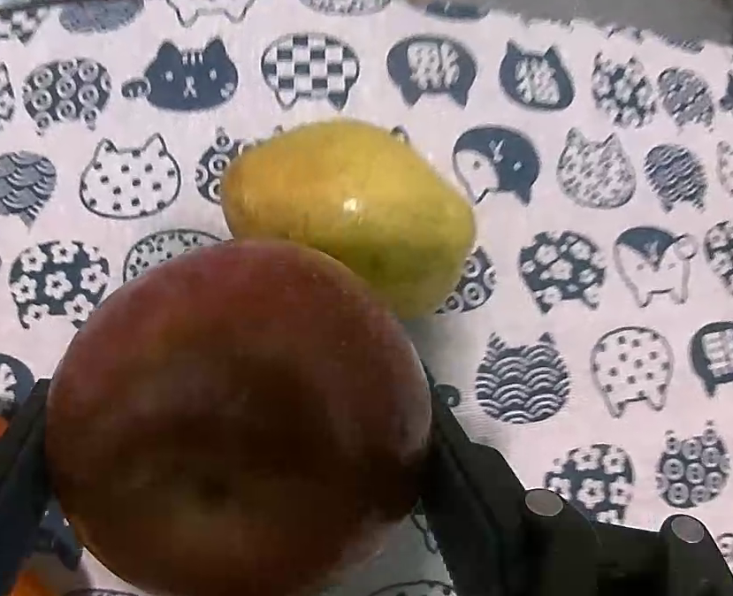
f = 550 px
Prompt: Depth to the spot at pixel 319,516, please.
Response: The depth is 86 millimetres.

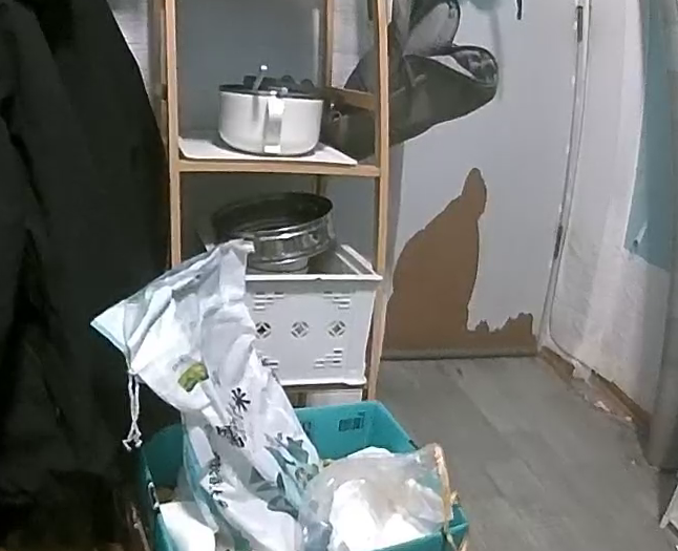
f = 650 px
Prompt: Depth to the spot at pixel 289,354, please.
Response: The depth is 884 millimetres.

